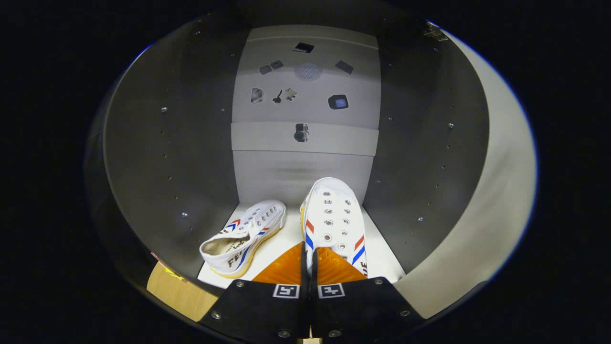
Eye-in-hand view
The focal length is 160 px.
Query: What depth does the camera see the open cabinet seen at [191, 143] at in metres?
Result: Approx. 0.173 m.
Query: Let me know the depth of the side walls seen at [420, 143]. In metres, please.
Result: Approx. 0.184 m.
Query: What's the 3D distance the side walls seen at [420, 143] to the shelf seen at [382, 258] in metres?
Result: Approx. 0.220 m.
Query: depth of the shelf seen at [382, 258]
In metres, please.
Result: Approx. 0.213 m.
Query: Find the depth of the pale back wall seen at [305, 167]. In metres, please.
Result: Approx. 0.342 m.
